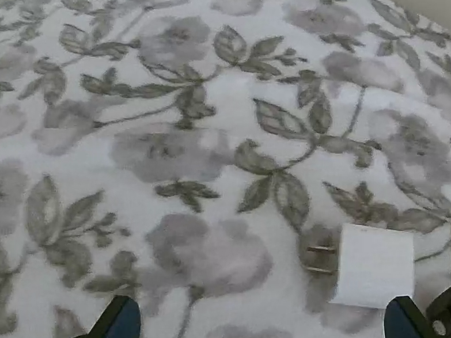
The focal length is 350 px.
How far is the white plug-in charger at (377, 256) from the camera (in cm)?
18.6
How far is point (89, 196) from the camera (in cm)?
20.4
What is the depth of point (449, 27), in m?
0.333
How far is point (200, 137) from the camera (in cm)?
22.2
